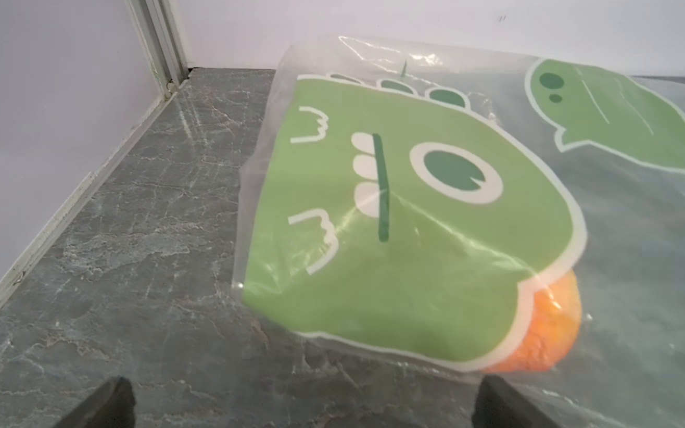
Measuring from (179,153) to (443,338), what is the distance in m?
0.267

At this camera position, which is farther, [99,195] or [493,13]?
[493,13]

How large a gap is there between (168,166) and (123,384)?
24.7cm

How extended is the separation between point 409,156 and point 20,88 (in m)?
0.344

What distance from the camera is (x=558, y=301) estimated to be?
0.505 feet

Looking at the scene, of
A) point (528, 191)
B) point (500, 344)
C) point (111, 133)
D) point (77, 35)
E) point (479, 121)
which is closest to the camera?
point (500, 344)

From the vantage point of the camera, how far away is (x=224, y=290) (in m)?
0.219

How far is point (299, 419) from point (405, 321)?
7.2 cm

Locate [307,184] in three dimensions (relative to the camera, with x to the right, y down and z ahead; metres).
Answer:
(-0.018, -0.014, 0.168)

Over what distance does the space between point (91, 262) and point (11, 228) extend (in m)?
0.115

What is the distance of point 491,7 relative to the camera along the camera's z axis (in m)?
0.395

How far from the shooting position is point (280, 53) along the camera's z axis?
44.7 centimetres

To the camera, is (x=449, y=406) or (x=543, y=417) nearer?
(x=543, y=417)

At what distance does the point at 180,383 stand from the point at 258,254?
0.294 feet

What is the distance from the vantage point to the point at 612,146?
21.6 centimetres

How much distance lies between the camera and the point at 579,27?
0.400 m

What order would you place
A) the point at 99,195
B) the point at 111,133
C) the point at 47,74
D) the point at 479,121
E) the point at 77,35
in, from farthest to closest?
the point at 111,133
the point at 77,35
the point at 47,74
the point at 99,195
the point at 479,121

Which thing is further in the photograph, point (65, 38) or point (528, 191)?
point (65, 38)

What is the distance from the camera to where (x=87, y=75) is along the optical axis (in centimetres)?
34.2

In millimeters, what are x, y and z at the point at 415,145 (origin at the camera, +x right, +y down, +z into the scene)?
(37, -34, 191)

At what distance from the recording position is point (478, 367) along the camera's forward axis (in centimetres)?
16.3

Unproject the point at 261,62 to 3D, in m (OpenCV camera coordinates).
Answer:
(-0.111, -0.193, 0.456)

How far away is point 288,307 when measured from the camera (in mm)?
155
